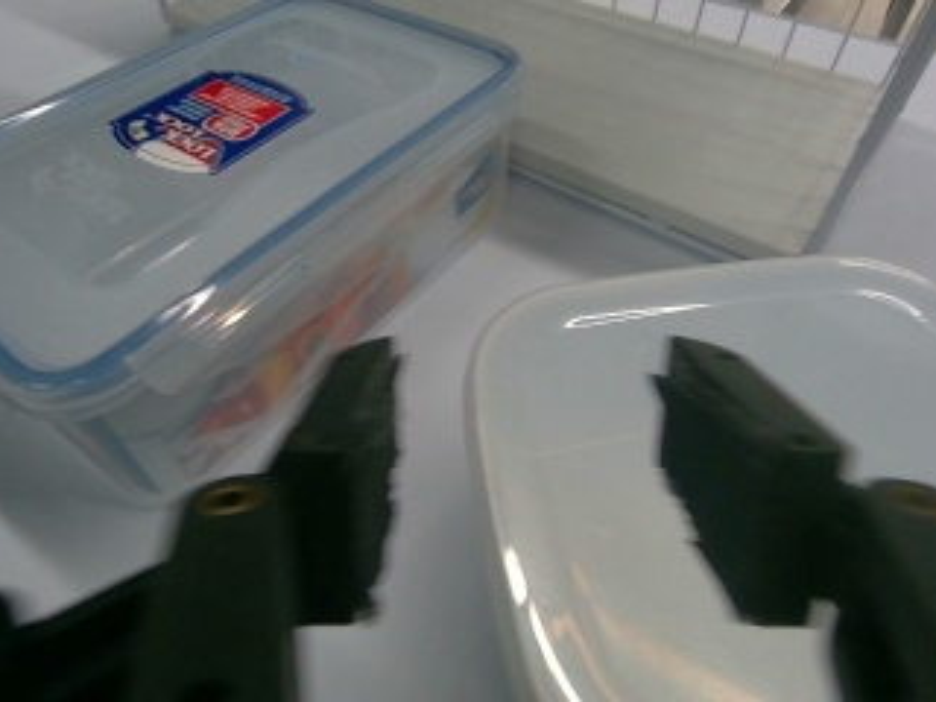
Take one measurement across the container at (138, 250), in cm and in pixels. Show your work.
True span ≈ 13.2 cm
Edge pixels: (134, 62), (292, 395)
Span in pixels = √((292 - 134)² + (395 - 62)²) = 369 px
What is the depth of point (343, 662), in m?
0.17
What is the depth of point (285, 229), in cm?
17.3
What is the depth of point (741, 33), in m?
0.36
